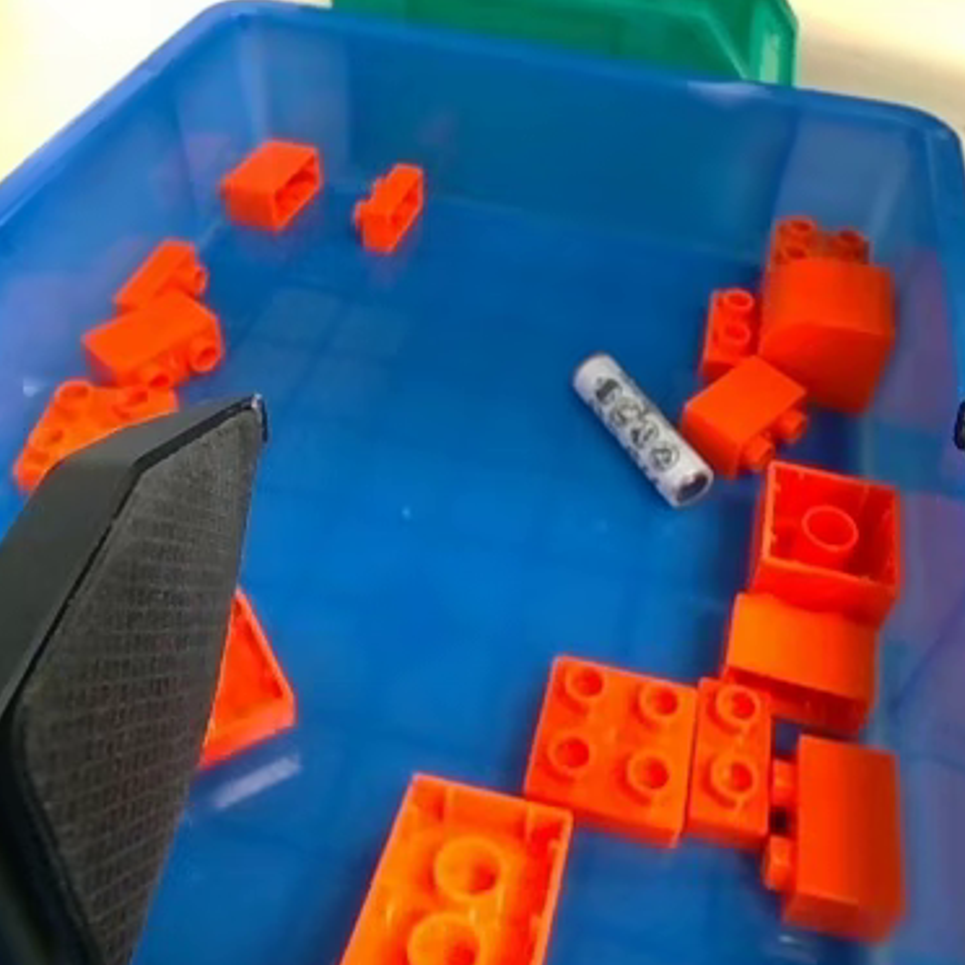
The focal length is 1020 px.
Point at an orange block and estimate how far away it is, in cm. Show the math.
Position in the image: (465, 883)
Endpoints: (378, 869), (554, 914)
Span in the image = sqrt((554 - 378)**2 + (914 - 869)**2) = 182 px
Actual span ~ 3.1 cm
Distance from the camera = focal length * actual span / span in the image = 1020 * 3.1 / 182 = 17.4 cm
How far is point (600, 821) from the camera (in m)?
0.19
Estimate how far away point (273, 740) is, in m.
0.20
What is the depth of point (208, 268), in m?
0.31
